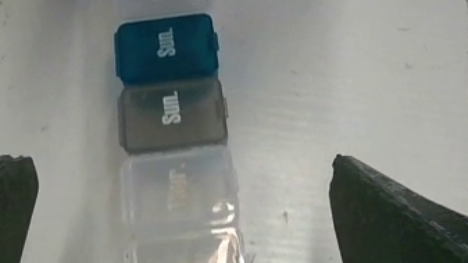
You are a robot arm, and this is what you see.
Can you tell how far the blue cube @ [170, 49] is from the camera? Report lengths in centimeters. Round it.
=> 21 cm.
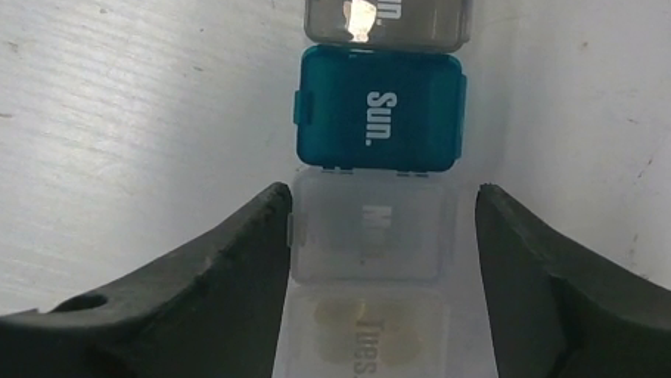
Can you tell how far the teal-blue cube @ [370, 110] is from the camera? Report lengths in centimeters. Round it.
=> 13 cm.
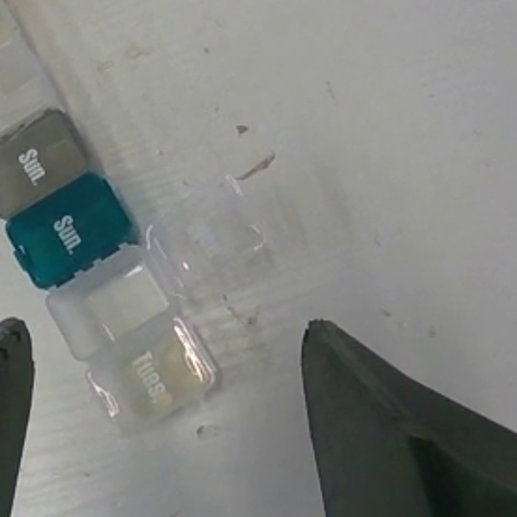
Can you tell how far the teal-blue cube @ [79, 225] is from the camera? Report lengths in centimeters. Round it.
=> 25 cm.
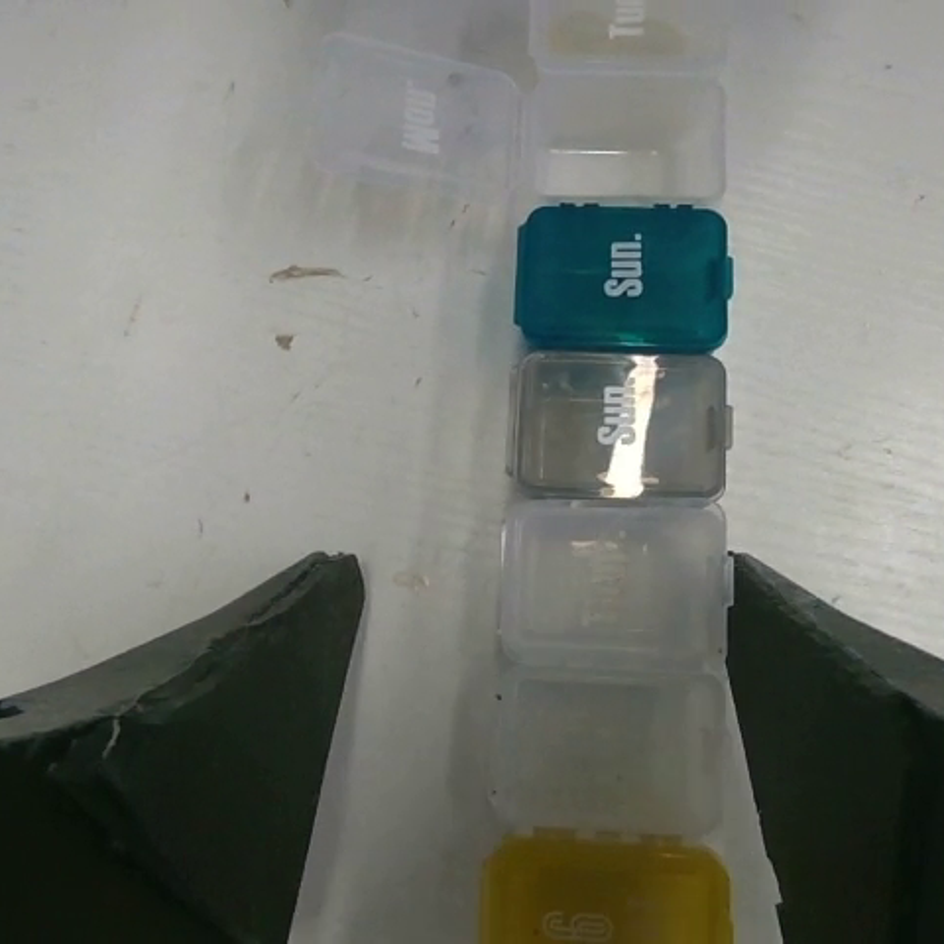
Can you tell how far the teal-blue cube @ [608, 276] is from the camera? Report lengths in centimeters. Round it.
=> 14 cm.
